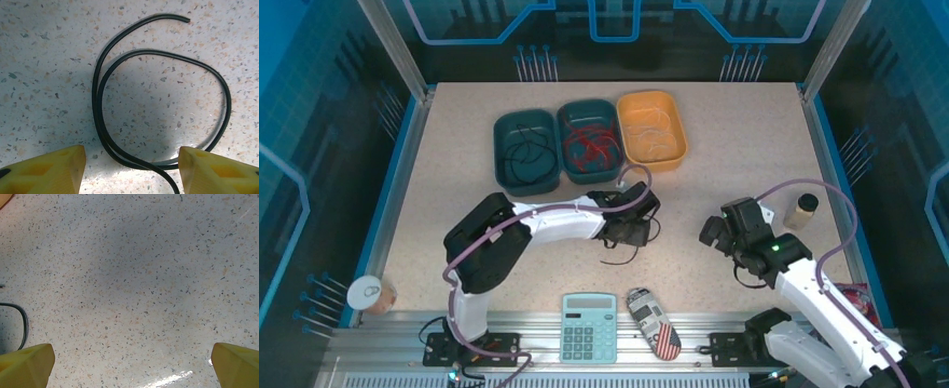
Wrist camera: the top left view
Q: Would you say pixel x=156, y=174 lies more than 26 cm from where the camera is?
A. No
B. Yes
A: A
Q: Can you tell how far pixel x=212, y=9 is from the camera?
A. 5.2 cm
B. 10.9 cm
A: B
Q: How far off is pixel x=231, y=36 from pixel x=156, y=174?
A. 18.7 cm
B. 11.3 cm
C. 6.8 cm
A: B
